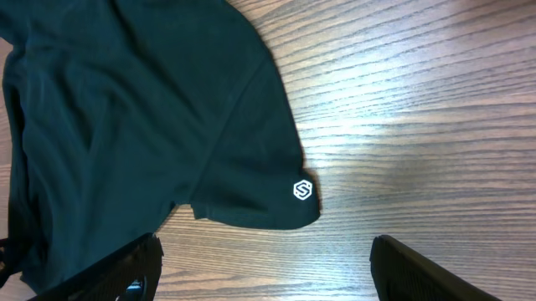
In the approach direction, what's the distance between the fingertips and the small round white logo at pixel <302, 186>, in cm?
Something like 16.2 centimetres.
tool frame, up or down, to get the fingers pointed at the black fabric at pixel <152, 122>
In the gripper's frame, pointing straight at the black fabric at pixel <152, 122> requires the gripper to move down.
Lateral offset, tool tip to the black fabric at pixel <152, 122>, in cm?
Around 14.3 centimetres left.
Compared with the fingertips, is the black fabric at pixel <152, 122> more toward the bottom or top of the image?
The black fabric at pixel <152, 122> is closer to the top edge than the fingertips.
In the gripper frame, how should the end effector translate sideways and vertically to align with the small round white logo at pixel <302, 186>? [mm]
It's 36 millimetres right and 77 millimetres down in the gripper's frame.
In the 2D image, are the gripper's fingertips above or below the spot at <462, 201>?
The gripper's fingertips appear below the spot at <462, 201> in the 2D image.
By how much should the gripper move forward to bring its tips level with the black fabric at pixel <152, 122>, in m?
Around 0.248 metres forward.
